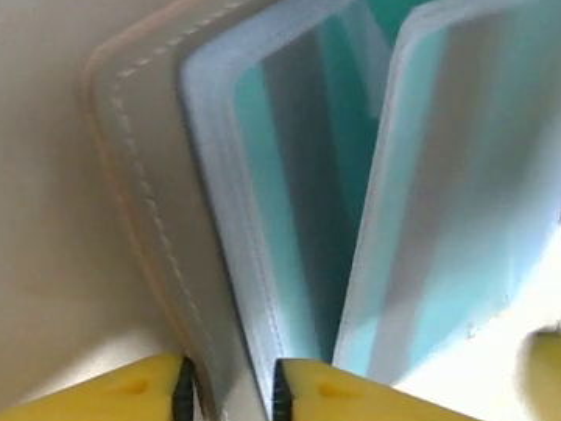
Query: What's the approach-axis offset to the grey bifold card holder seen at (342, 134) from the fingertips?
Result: I'd say 30 millimetres.
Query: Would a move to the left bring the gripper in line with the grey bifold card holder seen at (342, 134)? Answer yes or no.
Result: No.
